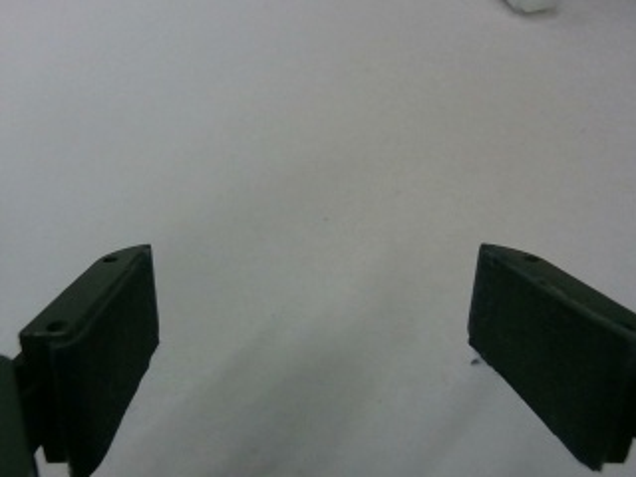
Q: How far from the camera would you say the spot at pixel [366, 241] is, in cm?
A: approx. 16.1 cm
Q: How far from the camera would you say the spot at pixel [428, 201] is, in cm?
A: approx. 17.3 cm
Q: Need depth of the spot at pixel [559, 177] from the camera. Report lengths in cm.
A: approx. 18.4 cm
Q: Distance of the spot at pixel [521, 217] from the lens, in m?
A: approx. 0.172 m
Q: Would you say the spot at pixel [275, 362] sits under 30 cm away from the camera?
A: yes
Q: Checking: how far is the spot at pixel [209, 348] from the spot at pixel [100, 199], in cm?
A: approx. 7.8 cm
